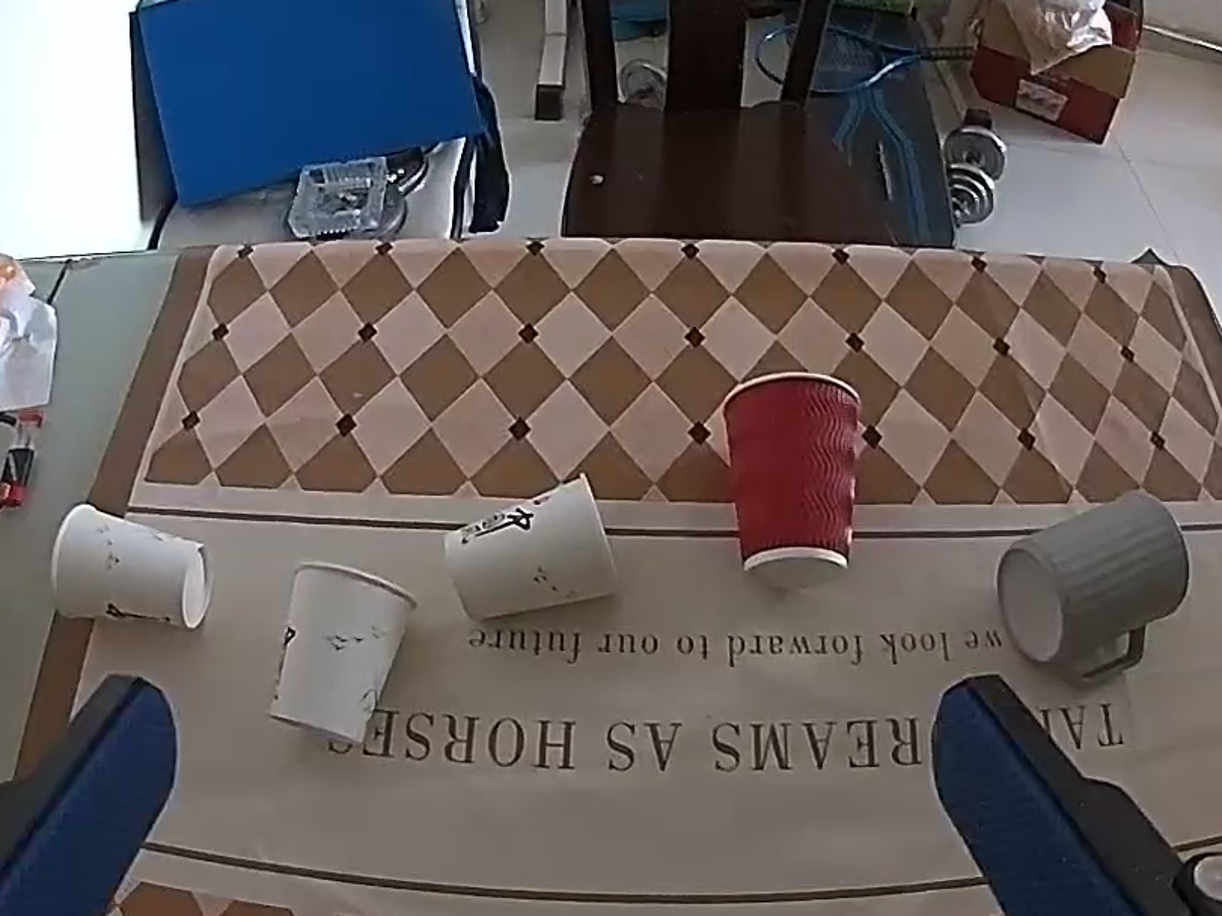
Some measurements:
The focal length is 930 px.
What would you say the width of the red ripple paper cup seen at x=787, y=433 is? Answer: approx. 7.5 cm
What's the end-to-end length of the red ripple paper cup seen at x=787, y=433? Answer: approx. 13.0 cm
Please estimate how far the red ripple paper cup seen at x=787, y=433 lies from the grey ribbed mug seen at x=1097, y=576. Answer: approx. 20.9 cm
